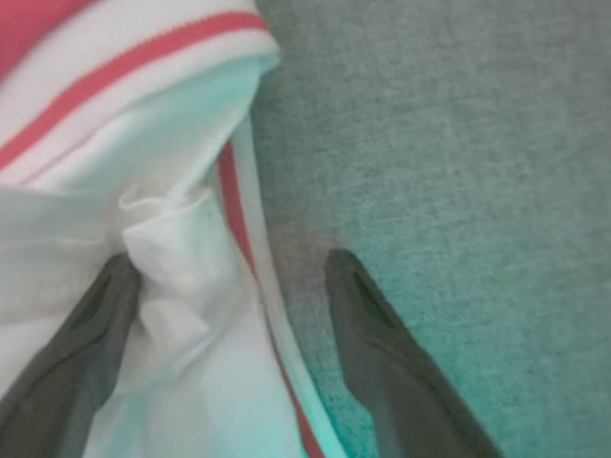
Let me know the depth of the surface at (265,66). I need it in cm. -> Approximately 8 cm.
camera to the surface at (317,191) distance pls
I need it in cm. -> Maybe 10 cm.
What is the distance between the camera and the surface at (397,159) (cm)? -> 10 cm or so.
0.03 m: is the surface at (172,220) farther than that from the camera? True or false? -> true
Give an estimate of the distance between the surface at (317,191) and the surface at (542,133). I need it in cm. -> They're about 5 cm apart.
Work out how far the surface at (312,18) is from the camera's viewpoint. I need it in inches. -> 4 in, roughly.
